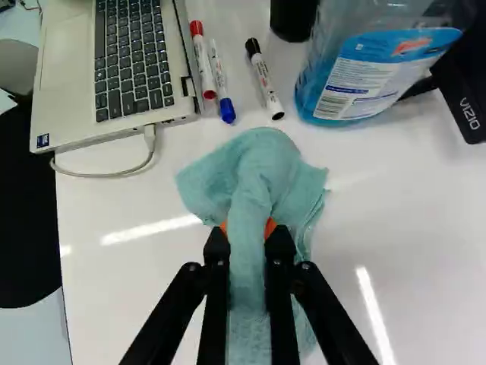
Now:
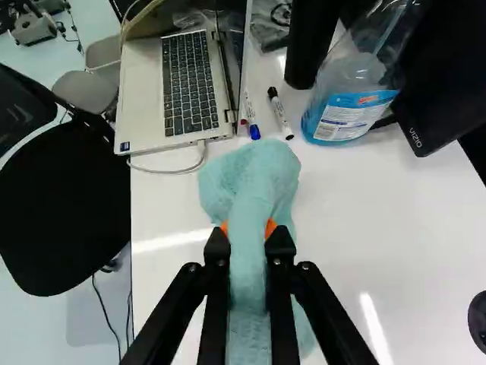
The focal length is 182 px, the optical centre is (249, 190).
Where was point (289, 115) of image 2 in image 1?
[277, 82]
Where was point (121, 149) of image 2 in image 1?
[39, 144]
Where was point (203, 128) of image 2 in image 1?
[150, 106]
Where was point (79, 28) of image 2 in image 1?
out of view
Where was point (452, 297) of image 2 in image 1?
out of view
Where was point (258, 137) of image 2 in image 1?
[233, 117]
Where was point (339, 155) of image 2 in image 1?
[350, 141]
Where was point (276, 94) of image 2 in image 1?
[257, 50]
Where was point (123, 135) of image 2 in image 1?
[40, 125]
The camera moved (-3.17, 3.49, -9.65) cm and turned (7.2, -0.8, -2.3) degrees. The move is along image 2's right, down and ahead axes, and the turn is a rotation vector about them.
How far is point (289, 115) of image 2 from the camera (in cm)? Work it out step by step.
Match in image 1: (277, 82)
Lens distortion: small
Corrected for the turn = (277, 82) rotated by (-7.2, 0.8, 2.3) degrees = (281, 112)
Disparity in x = 281 - 289 = -8 px, too small to triangulate
Depth by eye ≈ 35.7 cm
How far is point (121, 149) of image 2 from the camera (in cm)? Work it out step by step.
Match in image 1: (39, 144)
Lens distortion: too large to triangulate
Depth by eye ≈ 33.2 cm
